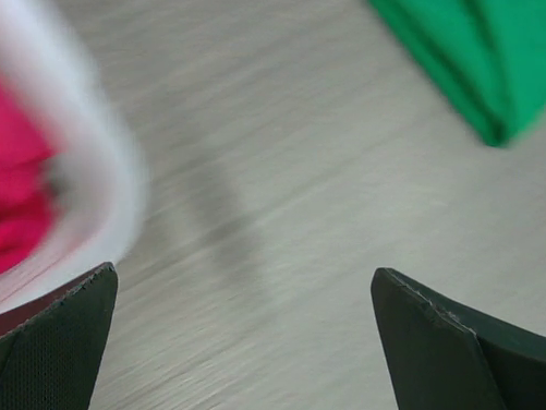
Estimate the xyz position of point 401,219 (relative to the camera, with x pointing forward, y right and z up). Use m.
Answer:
(0.297, 0.088, -0.010)

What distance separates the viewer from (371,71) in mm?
293

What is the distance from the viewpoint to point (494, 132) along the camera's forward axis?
0.307m

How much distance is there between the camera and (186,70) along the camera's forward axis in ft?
0.884

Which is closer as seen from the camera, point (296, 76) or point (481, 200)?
point (296, 76)

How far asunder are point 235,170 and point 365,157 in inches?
3.48

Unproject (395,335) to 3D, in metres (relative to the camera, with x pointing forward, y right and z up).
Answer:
(0.127, 0.036, -0.039)

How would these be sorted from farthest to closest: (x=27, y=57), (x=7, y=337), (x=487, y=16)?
(x=487, y=16) → (x=27, y=57) → (x=7, y=337)

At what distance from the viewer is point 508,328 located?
91mm

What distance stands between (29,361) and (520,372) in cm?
9.4

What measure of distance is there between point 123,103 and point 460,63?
220mm

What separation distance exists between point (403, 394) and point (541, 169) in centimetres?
26.6

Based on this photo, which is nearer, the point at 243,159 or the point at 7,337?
the point at 7,337

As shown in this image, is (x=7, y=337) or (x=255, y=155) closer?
(x=7, y=337)

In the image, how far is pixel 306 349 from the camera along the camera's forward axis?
0.285 m

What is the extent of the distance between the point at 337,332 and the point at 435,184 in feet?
0.402

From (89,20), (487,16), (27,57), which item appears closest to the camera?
(27,57)

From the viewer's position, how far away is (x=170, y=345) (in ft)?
0.878

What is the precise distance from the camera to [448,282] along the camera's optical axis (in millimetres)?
305

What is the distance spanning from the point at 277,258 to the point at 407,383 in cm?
16.7

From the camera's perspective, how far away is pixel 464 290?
0.307 m

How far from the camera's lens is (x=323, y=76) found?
286 millimetres

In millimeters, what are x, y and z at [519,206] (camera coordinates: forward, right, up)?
(315, 179, -1)
